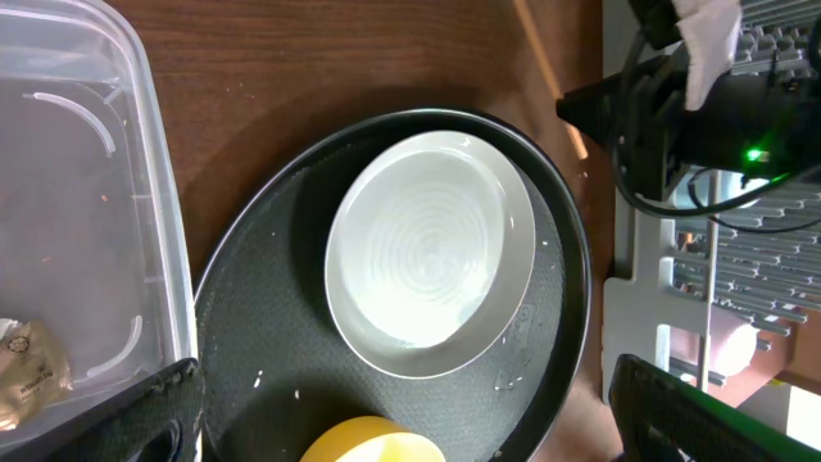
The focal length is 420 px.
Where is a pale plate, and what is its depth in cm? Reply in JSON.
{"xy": [430, 250], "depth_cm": 32.7}
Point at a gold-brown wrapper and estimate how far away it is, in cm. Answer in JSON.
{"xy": [26, 374], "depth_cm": 19.7}
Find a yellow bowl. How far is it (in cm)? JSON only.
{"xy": [373, 440], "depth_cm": 27.2}
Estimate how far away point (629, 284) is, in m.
0.422
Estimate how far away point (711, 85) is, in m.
0.245
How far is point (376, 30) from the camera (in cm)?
28.4
